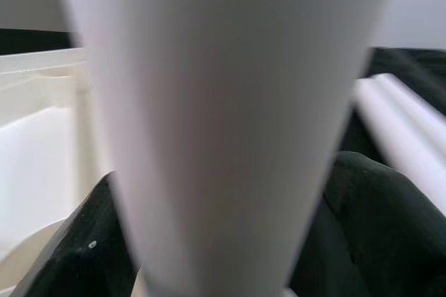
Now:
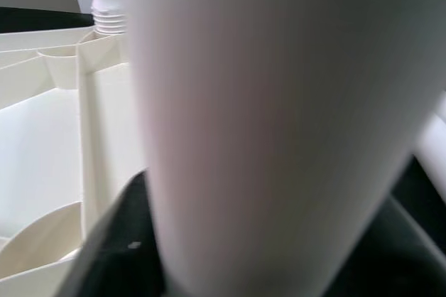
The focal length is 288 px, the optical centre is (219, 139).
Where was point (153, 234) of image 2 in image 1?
on the gripper
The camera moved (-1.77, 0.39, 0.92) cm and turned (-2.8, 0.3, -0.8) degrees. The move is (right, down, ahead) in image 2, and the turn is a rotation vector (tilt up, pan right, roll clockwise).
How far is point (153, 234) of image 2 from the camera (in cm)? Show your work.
Same point in image 1: it moves with the camera, so can't triangulate
Depth ≈ 6.1 cm
